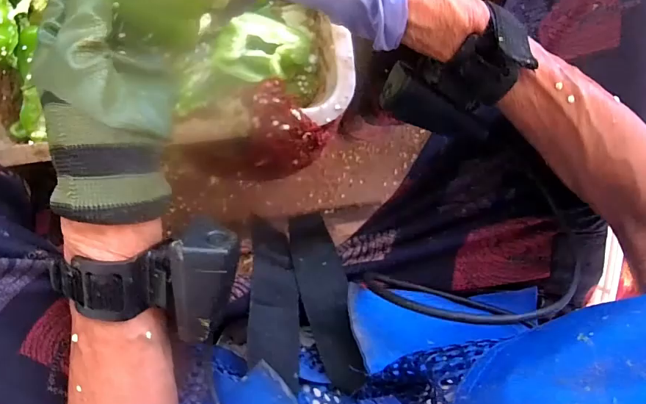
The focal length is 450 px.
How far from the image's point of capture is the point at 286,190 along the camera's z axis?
652mm

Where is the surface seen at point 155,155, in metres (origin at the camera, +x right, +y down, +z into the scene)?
(-0.086, -0.024, 0.222)

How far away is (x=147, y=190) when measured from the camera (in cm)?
21.9

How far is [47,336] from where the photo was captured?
237 mm

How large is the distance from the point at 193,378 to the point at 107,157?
0.534ft

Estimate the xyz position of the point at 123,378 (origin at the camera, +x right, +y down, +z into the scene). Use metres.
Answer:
(-0.107, 0.103, 0.225)

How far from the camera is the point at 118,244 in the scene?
0.21 m

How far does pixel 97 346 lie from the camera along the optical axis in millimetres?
217

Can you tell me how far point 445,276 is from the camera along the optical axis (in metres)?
0.30

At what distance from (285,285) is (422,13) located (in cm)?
18.8

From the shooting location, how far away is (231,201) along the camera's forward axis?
24.85 inches

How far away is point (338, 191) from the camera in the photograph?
674 millimetres

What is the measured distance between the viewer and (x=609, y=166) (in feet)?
0.73

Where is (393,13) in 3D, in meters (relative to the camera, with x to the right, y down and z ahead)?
(0.039, -0.090, 0.207)
